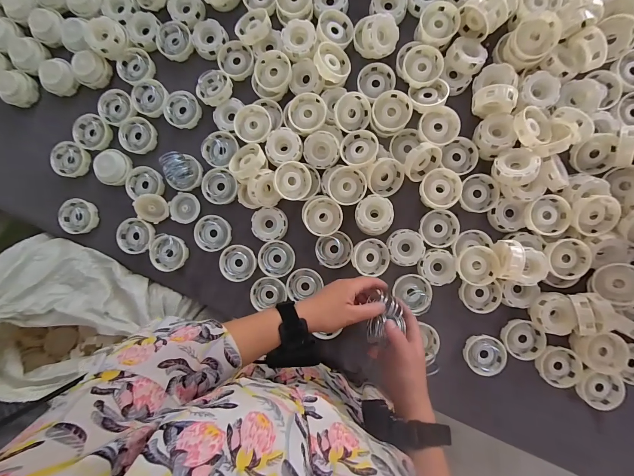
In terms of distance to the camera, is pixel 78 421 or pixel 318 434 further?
pixel 318 434

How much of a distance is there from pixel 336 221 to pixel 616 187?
470 millimetres

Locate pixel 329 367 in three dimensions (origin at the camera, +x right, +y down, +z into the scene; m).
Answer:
(0.023, 0.239, 0.549)

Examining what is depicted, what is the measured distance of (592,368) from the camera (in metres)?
0.49

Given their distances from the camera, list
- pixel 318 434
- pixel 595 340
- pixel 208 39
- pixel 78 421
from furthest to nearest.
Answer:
pixel 208 39 → pixel 595 340 → pixel 318 434 → pixel 78 421

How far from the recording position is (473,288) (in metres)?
0.51

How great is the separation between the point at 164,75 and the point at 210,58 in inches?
4.13

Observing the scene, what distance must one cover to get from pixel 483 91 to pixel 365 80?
0.20m

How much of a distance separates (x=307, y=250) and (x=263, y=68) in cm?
34.2

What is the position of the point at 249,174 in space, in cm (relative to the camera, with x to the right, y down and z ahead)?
(-11.8, -11.2, 51.8)

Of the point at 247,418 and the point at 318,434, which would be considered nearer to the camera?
the point at 247,418

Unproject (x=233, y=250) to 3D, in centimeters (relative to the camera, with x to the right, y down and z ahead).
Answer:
(-15.7, 2.3, 55.9)

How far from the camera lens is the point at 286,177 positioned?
51.2 centimetres

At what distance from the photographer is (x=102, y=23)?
58.1cm

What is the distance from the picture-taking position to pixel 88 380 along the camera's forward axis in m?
0.27

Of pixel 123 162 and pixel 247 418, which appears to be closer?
pixel 247 418

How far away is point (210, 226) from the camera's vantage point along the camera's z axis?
0.56 m

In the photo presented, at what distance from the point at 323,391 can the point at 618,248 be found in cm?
52.0

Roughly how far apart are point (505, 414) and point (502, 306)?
0.20 m

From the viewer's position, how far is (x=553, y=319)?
0.49m

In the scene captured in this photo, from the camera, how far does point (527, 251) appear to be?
49.0 cm

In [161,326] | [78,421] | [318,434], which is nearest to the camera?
[78,421]

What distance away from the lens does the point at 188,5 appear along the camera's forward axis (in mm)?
577
